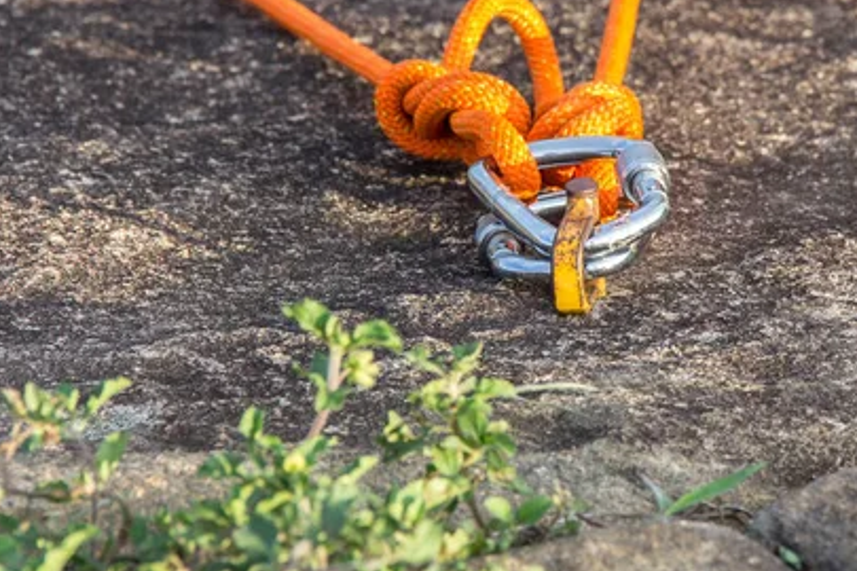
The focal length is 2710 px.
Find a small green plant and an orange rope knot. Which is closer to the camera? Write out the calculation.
Small green plant: at (697, 491), depth ≈ 118.0 cm
Orange rope knot: at (498, 106), depth ≈ 143.9 cm
Comparison: 118.0 < 143.9
Closer: small green plant
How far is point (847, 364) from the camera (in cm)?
129.5
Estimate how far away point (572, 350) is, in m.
1.312
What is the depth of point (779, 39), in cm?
167.4
